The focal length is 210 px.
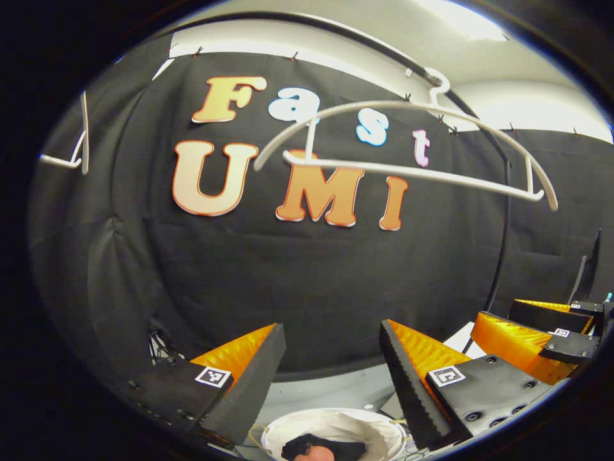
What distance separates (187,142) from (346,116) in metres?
0.65

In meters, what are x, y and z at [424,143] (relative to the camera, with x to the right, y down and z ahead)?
(0.528, -0.468, 0.753)

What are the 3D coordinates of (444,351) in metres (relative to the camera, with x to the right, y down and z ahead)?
(0.069, 0.072, 0.070)

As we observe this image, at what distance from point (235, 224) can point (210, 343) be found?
69.5cm

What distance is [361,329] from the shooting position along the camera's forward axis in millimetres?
840

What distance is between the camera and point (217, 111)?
61.4 cm

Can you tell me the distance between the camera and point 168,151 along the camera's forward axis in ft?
1.95

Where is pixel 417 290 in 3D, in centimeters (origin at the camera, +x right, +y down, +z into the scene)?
(50.9, 31.9, 81.7)

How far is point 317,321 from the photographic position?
82.9cm

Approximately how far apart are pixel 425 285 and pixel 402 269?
17.3cm

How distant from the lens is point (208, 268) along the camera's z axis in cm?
71.9

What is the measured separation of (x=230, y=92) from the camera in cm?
61.2

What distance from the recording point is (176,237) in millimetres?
669

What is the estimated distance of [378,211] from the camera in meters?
0.77

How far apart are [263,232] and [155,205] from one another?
1.508 feet

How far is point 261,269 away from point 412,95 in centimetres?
114.5

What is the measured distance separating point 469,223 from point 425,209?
0.842ft

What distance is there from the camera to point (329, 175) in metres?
0.75
